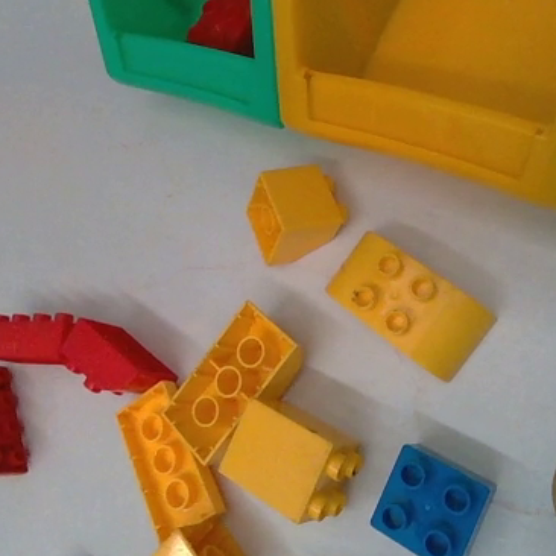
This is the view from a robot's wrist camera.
> Project the centers of the curved yellow brick @ column 410, row 303 and the small yellow cube @ column 293, row 210 onto the image's horizontal axis. Which end of the resulting interval, left or right, comes from the small yellow cube @ column 293, row 210? Return JSON.
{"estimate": "left"}
> Sorting the curved yellow brick @ column 410, row 303 and the blue brick @ column 432, row 489 by pixel row counted from the top, smallest first, which ends up first in the list: the blue brick @ column 432, row 489 or the curved yellow brick @ column 410, row 303? Return JSON.
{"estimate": "the curved yellow brick"}
> Looking through the camera, which side of the small yellow cube @ column 293, row 210 does the blue brick @ column 432, row 489 sit on, left or right? Return JSON.
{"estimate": "right"}
> To get farther from the curved yellow brick @ column 410, row 303, which way should the gripper slide sideways in the camera's view, left or right? Return JSON.
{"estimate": "left"}
